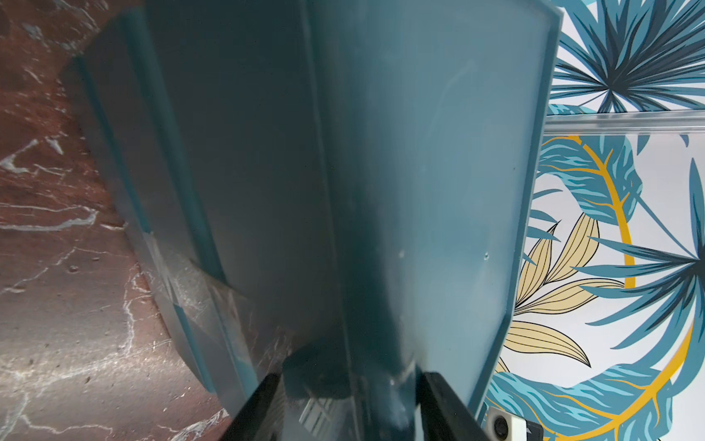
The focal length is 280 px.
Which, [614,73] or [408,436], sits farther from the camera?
[614,73]

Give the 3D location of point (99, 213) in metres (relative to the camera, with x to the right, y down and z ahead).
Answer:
(-0.174, -0.005, 0.189)

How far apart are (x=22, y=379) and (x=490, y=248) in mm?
289

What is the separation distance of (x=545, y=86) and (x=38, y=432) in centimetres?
37.2

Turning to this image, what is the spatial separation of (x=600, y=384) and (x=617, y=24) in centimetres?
62.1

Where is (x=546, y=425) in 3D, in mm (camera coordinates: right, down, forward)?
(421, 417, 599)

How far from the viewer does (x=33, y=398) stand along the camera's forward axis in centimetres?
17.8

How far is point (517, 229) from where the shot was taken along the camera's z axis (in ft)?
0.553

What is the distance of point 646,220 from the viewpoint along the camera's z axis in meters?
0.581

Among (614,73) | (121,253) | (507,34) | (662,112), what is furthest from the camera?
(662,112)

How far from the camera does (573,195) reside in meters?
0.660

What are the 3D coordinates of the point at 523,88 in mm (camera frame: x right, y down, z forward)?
(75, -54, 123)

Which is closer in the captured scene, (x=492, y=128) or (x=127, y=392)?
(x=492, y=128)

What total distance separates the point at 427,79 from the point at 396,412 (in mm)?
76

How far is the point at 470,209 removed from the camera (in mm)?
97

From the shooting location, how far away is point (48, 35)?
0.160m

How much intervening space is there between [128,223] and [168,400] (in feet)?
0.527

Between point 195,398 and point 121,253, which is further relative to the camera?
point 195,398

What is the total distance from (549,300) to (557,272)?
2.55 inches

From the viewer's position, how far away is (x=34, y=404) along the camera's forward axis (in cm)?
17.8

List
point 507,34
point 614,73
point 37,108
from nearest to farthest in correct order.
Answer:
point 507,34
point 37,108
point 614,73

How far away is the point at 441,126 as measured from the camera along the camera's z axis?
0.070 meters

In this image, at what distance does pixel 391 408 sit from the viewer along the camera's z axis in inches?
2.77
